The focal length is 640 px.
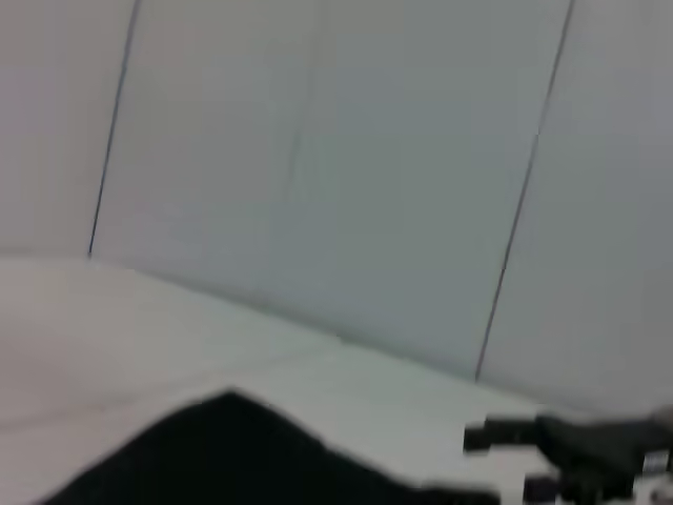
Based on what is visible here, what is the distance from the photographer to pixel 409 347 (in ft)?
3.067

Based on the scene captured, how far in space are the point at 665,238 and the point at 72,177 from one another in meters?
0.901

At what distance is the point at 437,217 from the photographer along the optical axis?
914mm

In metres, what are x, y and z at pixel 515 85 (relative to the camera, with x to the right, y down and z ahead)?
(0.250, -0.229, 0.865)

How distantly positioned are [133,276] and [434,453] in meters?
0.693

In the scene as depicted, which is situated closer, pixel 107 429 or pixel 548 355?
pixel 107 429

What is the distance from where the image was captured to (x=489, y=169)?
0.881 meters

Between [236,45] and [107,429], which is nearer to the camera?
[107,429]

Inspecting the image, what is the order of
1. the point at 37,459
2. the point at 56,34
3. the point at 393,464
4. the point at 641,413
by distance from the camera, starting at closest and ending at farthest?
the point at 37,459
the point at 393,464
the point at 641,413
the point at 56,34

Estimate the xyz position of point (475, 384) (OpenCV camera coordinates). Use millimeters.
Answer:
(204, 179, 894)

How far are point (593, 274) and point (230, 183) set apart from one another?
22.52 inches

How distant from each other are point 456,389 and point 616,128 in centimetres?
39.7

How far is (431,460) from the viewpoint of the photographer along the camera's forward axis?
0.616 m

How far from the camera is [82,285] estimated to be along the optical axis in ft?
3.295

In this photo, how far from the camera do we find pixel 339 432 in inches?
24.97

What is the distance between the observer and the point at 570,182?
2.742ft

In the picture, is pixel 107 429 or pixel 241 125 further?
pixel 241 125

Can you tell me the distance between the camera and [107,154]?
1140 mm

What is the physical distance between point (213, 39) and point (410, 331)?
1.902 feet

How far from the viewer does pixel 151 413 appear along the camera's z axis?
0.579 metres

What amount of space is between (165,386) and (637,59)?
68.0cm

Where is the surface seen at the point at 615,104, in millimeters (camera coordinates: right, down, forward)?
(359, -190, 811)

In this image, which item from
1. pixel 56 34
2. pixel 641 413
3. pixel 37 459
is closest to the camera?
pixel 37 459
